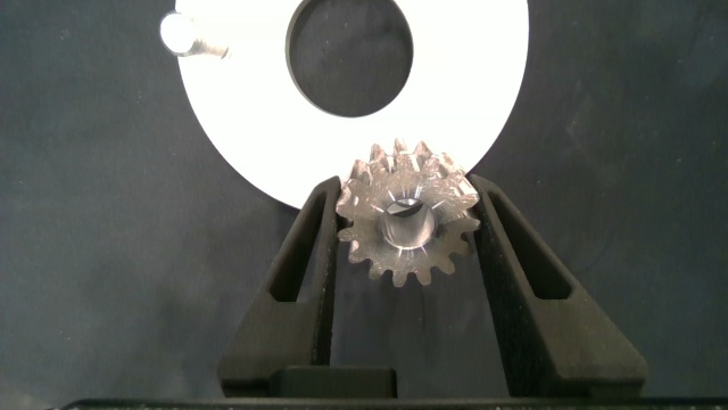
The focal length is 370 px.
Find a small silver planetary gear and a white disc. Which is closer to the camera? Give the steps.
Small silver planetary gear: pixel (407, 198), depth ≈ 10.2 cm
White disc: pixel (291, 146), depth ≈ 15.7 cm
Compare the depths: 10.2 < 15.7
Answer: small silver planetary gear
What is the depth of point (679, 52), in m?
0.144
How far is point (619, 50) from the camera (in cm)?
14.5
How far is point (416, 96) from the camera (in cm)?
14.9
